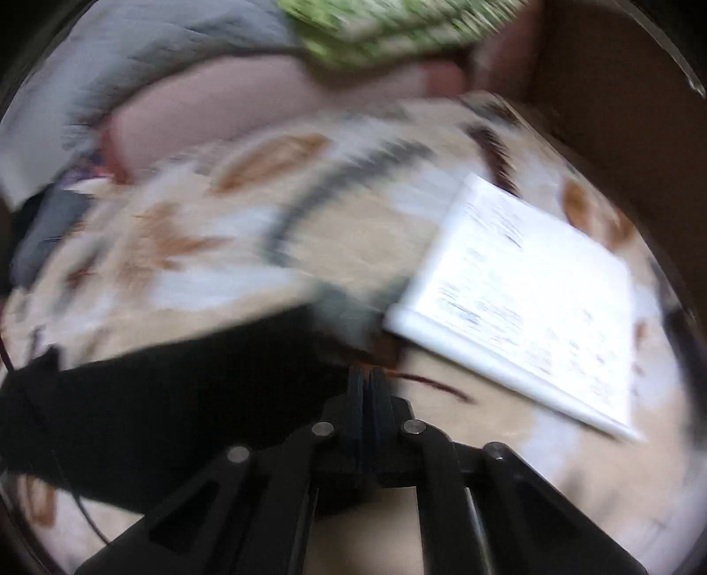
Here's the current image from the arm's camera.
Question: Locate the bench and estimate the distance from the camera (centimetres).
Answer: bench not found

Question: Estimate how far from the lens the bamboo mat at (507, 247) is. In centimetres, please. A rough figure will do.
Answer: not in frame

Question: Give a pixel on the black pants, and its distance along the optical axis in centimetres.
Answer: (176, 398), 15 centimetres

